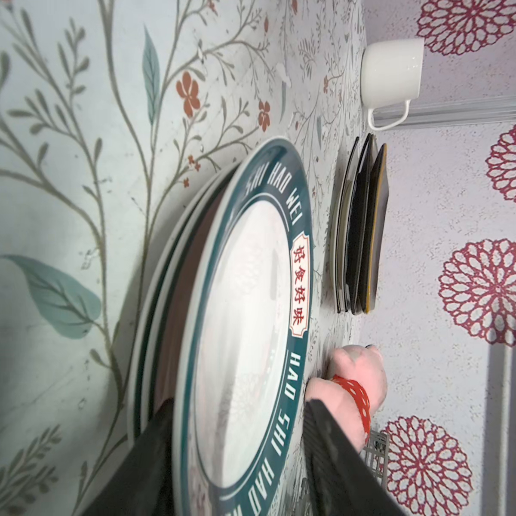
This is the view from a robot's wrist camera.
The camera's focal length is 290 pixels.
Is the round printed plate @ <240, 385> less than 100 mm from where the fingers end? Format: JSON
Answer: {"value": true}
